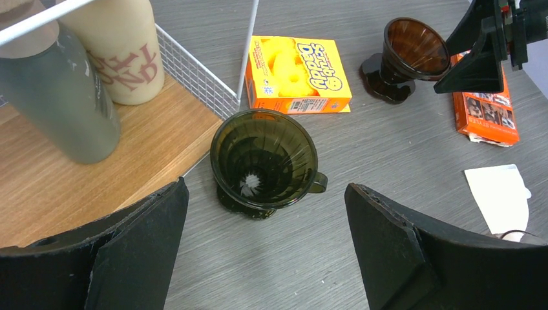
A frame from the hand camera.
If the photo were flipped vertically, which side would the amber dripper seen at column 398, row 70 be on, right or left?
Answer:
right
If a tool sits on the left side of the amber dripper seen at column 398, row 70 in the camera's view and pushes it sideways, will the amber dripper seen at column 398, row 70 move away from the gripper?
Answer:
yes
